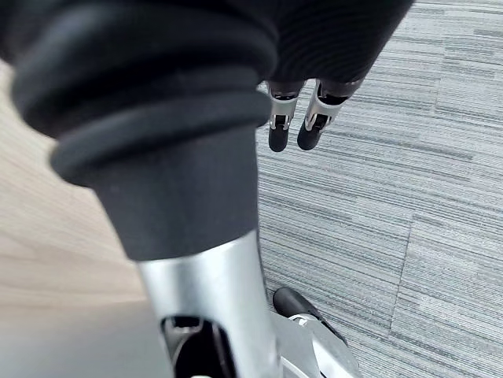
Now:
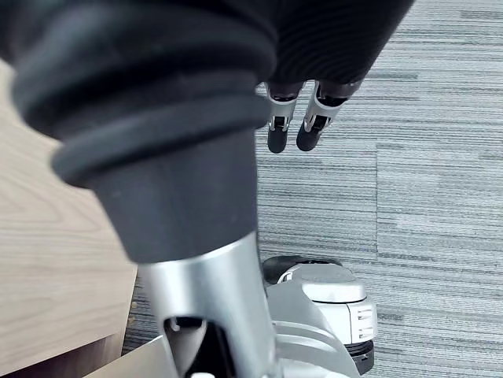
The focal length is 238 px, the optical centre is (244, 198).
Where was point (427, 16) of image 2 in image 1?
[493, 101]
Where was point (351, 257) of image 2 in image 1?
[360, 325]
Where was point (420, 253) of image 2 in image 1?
[439, 345]
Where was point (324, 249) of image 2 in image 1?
[333, 308]
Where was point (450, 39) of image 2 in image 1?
out of view
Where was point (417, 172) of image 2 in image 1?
[454, 255]
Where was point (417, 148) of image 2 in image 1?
[458, 230]
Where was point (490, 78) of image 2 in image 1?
out of view
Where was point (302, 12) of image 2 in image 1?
on the gripper
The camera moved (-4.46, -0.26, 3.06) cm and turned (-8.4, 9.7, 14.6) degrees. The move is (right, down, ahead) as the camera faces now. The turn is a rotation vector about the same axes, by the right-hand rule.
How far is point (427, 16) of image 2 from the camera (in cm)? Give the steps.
Match in image 1: (493, 101)
Lens distortion: too large to triangulate
Depth by eye ≈ 74.9 cm
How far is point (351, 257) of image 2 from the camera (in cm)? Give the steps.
Match in image 1: (360, 325)
Lens distortion: small
With the camera's turn undone = (360, 325) rotated by (8.4, -9.7, -14.6) degrees = (329, 253)
Shift in x = 329 - 351 = -22 px
Pixels from centre = 329 - 244 = 85 px
Depth = (focal length · move right - pixels from centre · move ahead) / shift = (238 · (-4.46) - 85 · 3.06) / (-22) = (-1061.48 - 260.1) / (-22) = -1321.58 / (-22) = 60.1 cm
